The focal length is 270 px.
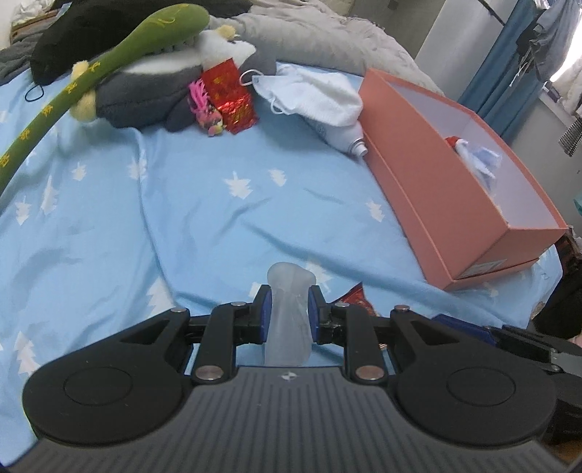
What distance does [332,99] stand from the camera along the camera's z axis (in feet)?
1.160

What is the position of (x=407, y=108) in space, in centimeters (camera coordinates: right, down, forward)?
(14.8, -15.2, 30.1)

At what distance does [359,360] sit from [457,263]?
23.0 cm

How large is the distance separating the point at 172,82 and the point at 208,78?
5.0 centimetres

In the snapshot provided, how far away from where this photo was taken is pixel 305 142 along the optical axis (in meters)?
0.378

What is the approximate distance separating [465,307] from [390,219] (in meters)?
0.144

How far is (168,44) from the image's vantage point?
0.856ft

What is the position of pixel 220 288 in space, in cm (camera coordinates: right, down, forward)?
(-5.5, 4.7, 20.5)

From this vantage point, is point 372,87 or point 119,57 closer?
point 119,57

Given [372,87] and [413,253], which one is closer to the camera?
[413,253]

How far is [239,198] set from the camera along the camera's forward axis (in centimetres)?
27.6

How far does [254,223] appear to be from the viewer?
259 mm

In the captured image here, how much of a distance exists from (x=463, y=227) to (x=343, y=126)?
0.687 feet

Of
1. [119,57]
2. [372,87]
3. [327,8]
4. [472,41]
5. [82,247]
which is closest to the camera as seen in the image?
[82,247]

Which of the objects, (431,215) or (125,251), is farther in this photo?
(431,215)

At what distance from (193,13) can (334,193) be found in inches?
12.08

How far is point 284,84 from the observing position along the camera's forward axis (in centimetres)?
35.0

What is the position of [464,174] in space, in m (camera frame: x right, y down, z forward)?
(0.172, -0.053, 0.228)

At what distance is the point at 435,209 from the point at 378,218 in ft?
0.238

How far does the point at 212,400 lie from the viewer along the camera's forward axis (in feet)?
0.162

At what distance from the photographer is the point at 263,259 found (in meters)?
0.237

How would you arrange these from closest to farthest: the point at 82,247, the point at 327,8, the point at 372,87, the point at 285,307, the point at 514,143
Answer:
the point at 285,307 < the point at 82,247 < the point at 372,87 < the point at 327,8 < the point at 514,143

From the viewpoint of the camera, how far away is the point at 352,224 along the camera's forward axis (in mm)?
299
